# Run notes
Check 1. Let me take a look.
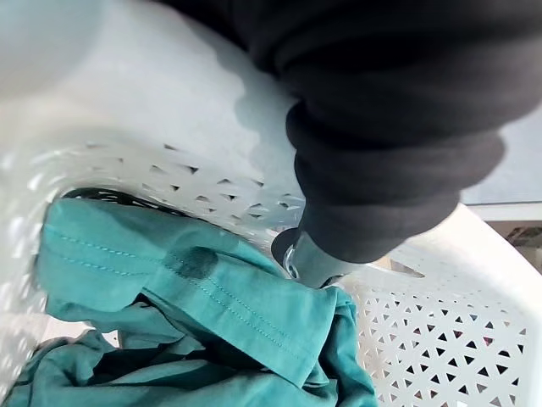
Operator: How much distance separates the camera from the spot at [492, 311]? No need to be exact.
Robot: 181 mm
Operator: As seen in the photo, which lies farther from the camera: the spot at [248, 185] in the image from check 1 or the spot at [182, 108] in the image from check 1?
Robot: the spot at [248, 185] in the image from check 1
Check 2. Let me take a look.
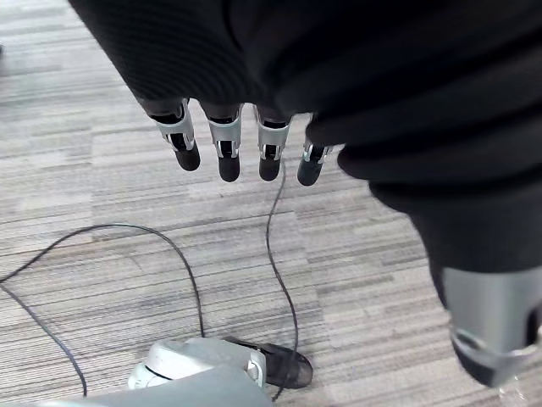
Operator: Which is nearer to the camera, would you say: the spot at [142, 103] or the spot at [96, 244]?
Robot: the spot at [142, 103]
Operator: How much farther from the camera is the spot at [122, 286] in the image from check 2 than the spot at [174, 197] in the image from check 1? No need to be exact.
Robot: 414 mm
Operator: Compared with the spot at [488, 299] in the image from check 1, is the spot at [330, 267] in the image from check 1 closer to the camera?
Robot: yes
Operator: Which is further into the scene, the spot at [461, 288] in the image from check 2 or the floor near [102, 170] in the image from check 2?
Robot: the floor near [102, 170] in the image from check 2
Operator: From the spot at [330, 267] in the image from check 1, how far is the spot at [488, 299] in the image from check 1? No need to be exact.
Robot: 125 mm
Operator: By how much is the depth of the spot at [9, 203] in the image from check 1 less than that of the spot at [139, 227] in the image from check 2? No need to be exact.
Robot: 493 mm
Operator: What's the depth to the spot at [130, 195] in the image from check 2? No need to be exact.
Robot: 596 mm
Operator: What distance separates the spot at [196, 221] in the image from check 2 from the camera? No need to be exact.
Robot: 585 mm
